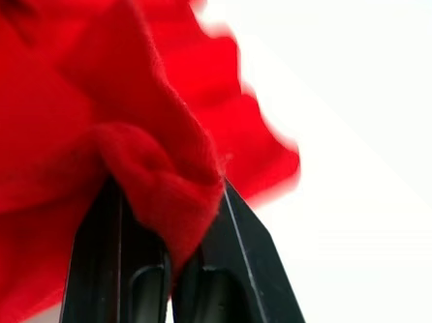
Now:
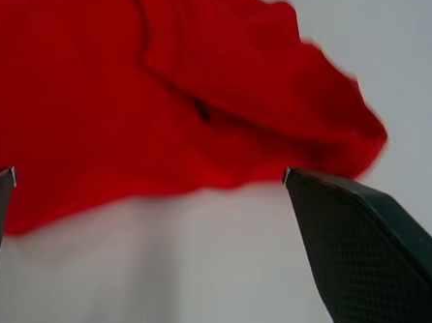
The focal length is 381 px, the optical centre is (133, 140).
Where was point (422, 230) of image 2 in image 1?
on the gripper
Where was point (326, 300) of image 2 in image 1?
on the gripper
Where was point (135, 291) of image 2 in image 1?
out of view
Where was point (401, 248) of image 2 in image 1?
on the gripper
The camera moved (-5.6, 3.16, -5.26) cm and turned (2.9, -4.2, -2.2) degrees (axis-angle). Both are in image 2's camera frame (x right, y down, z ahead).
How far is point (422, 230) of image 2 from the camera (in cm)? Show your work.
Match in image 1: it moves with the camera, so can't triangulate
Estimated depth ≈ 6.4 cm
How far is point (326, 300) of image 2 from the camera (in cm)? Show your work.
Match in image 1: it moves with the camera, so can't triangulate
Estimated depth ≈ 8.1 cm
